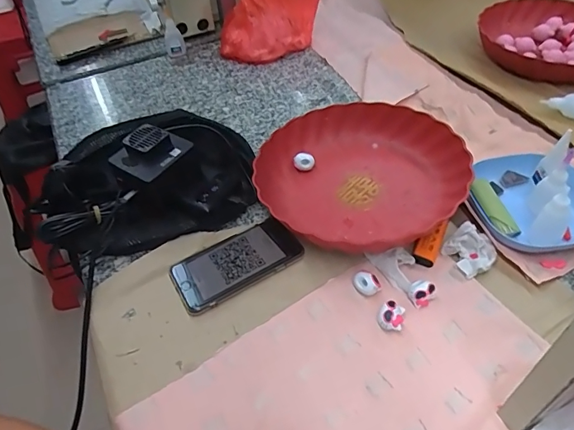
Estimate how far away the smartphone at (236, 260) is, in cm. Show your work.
Opposite edges: (179, 295), (294, 235)
Real size across the line of sight: about 14.2 cm
Size in the image = sqrt((294 - 179)^2 + (295 - 235)^2) = 130 px
Focal length: about 440 px
Depth = focal length * real size / size in the image = 440 * 14.2 / 130 = 48.1 cm
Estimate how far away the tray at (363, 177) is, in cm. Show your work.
Opposite edges: (252, 177), (473, 177)
Real size across the line of sight: about 26.7 cm
Size in the image = 473 - 252 = 221 px
Depth = focal length * real size / size in the image = 440 * 26.7 / 221 = 53.2 cm
